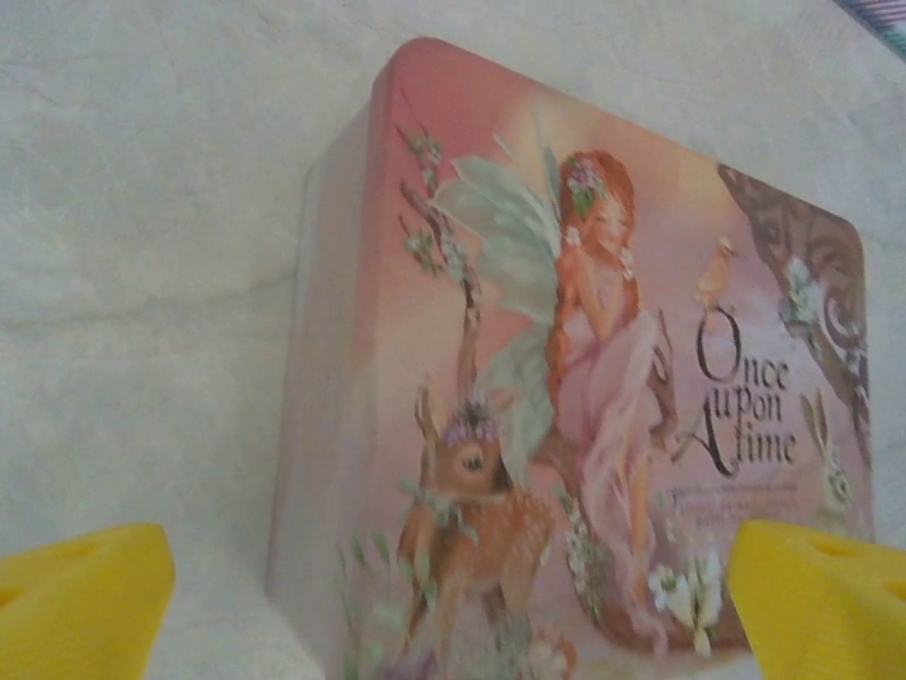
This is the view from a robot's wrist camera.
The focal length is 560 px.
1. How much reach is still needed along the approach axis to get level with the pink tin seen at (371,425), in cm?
About 3.9 centimeters.
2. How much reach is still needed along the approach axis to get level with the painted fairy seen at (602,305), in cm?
About 8.9 centimeters.
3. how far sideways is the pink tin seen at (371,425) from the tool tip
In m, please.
Left: 0.018 meters.
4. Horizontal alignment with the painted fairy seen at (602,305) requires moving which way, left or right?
Right.
